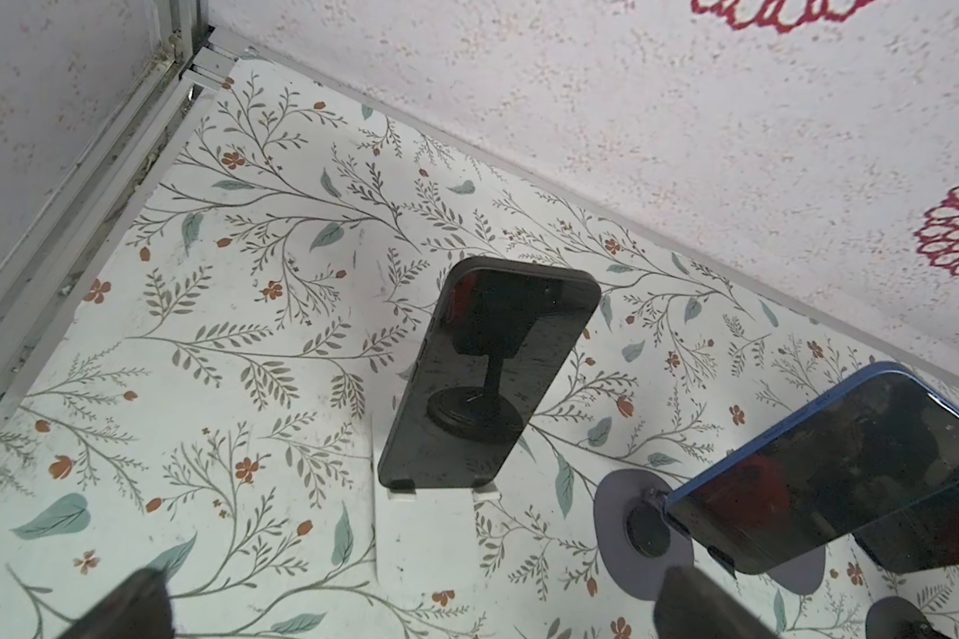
**Question:** Cropping away the half of the image without the phone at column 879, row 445, which half would be kept, right or left?
**Answer:** Right.

**Question:** Should a rope on the phone be pulled rightwards to centre it in the frame?
**Answer:** No.

